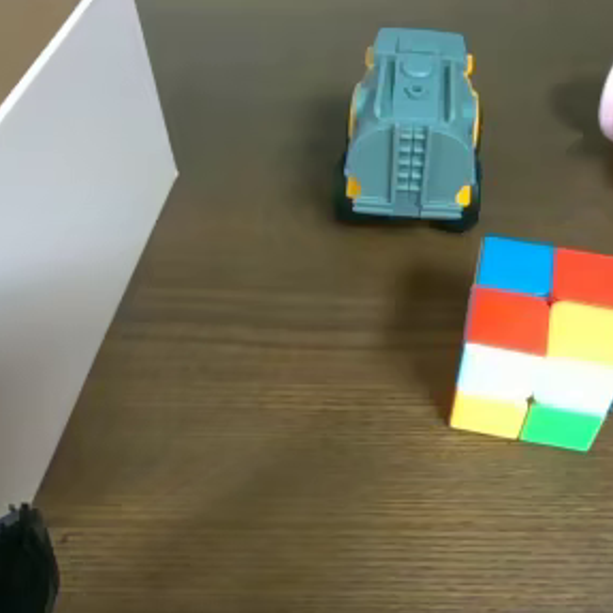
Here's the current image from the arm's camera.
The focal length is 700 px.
From the camera's spot, on which side of the coloured cube @ 543,342 should I tell someone to look for the grey toy truck @ 413,122, left or right?
a. right
b. left
b.

If I want to set a napkin beside the coloured cube @ 543,342 on the side facing the grey toy truck @ 413,122, which side of the coloured cube @ 543,342 is that in the image, left or right?
a. left
b. right
a.

If y coordinates were measured upward from the bottom edge of the photo, which of the grey toy truck @ 413,122 or the coloured cube @ 543,342 would have the smaller y?
a. the grey toy truck
b. the coloured cube
b.

